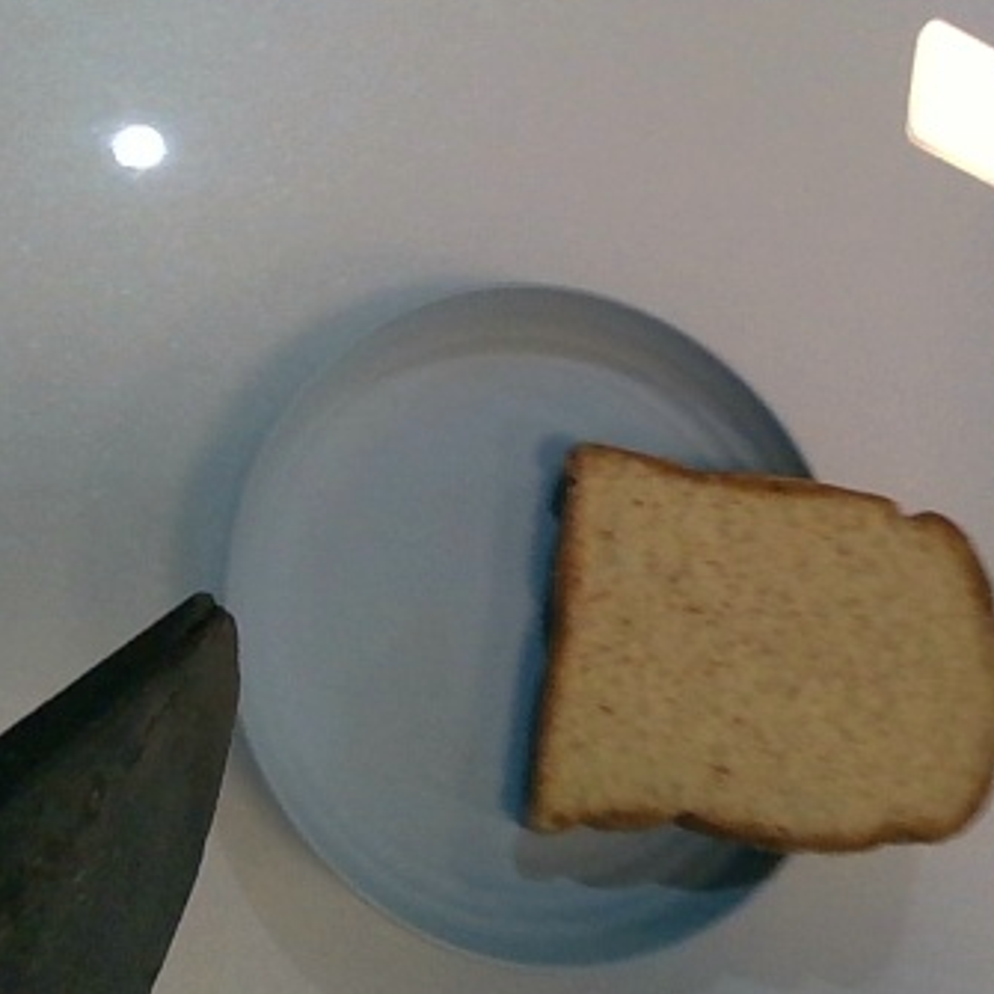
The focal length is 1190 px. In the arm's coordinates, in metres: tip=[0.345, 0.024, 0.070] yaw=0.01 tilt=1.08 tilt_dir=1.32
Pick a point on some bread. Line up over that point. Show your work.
Bread: at (761, 654)
Where the gripper would land: (205, 897)
Error right in the picture ~ 0.142 m
Error up in the picture ~ 0.072 m
Picture right, in the arm's axes = (cos(yaw), sin(yaw)) = (cos(0.01), sin(0.01)) = (1.000, 0.010)
Picture up, in the arm's axes = (-sin(yaw), cos(yaw)) = (-0.010, 1.000)
Move = error right * picture right + error up * picture up = 0.142 * (1.000, 0.010) + 0.072 * (-0.010, 1.000) = (0.141, 0.073) m
Goal = tip + move = (0.345, 0.024) + (0.141, 0.073) = (0.486, 0.097) m
Distance to move = sqrt(0.141**2 + 0.073**2) = 0.159 m
Lined up before the move (within 0.02 m)? 0.159 >= 0.02, so no
